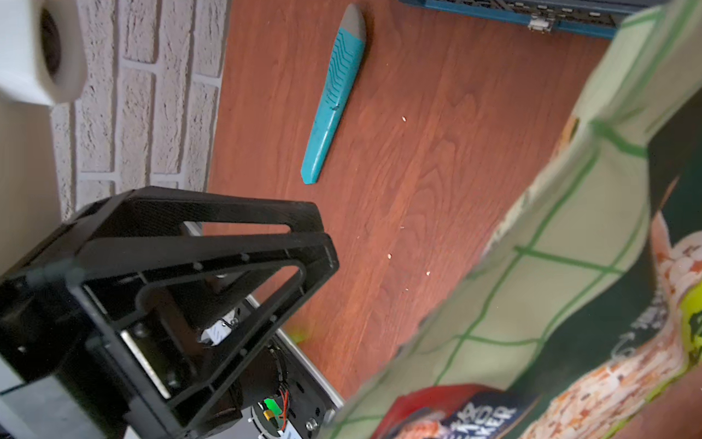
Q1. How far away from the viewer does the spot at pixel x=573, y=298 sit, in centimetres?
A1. 7.9 cm

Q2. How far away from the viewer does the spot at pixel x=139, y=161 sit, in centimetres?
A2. 56.1 cm

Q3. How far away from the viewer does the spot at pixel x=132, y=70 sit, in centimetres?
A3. 51.2 cm

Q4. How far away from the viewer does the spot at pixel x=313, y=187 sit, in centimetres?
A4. 40.2 cm

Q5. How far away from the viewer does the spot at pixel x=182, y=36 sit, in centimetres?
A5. 53.9 cm

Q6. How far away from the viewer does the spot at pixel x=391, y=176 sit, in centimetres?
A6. 32.8 cm

